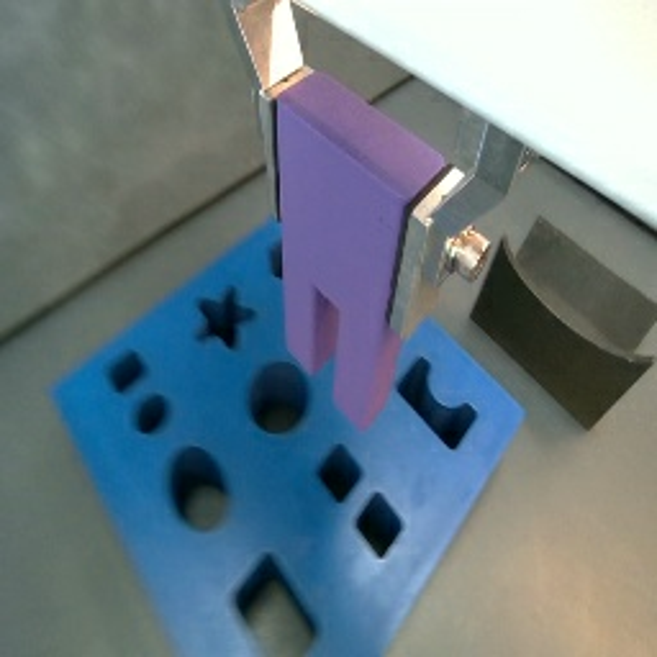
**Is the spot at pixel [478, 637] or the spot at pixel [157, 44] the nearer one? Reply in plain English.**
Closer: the spot at pixel [478, 637]

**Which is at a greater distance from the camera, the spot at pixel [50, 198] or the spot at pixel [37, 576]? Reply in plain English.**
the spot at pixel [50, 198]

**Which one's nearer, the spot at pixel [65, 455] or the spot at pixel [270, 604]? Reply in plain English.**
The spot at pixel [270, 604] is in front.

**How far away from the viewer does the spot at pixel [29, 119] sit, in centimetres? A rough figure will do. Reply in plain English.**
Estimated at 33 cm.

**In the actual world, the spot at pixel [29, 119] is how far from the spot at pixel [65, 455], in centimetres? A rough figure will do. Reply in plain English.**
Somewhere around 21 cm.

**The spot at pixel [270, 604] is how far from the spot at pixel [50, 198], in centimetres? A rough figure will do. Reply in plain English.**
Roughly 31 cm in a straight line.

